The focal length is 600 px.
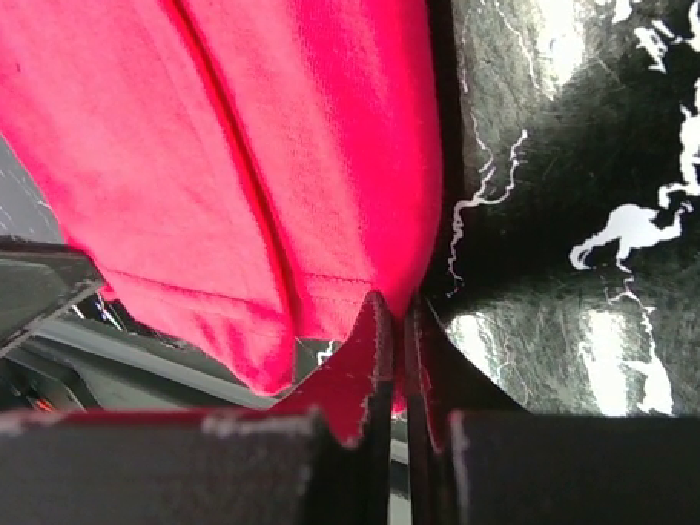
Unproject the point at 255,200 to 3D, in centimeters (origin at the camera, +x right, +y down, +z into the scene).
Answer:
(-2.3, -1.6, 15.1)

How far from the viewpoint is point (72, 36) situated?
0.557ft

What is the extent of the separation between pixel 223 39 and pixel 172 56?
19 millimetres

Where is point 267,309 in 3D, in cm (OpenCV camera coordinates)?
(-2.3, 1.3, 17.4)

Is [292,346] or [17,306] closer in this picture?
[292,346]

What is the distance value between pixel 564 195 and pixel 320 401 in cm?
5.8

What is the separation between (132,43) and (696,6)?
0.429 feet

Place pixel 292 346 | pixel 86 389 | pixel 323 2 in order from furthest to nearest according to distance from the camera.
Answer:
1. pixel 86 389
2. pixel 292 346
3. pixel 323 2

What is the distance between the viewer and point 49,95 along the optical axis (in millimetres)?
197

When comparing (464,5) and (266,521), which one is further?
(464,5)

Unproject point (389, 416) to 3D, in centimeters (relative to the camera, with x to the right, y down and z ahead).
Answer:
(0.5, 2.0, 7.8)

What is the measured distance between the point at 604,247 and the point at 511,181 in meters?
0.021

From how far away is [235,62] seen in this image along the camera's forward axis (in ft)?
0.432

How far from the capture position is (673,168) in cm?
9.1

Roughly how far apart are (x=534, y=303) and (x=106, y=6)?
0.127 metres

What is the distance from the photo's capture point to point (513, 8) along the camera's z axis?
0.303 feet

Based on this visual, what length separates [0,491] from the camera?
34 millimetres

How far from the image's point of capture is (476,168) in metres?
0.115

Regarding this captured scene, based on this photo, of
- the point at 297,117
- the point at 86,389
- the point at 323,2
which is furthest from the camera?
the point at 86,389

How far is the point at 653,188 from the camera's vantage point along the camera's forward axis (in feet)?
0.314

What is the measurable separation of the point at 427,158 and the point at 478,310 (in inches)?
1.66

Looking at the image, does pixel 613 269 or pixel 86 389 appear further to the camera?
pixel 86 389

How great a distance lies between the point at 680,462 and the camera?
3.1 cm
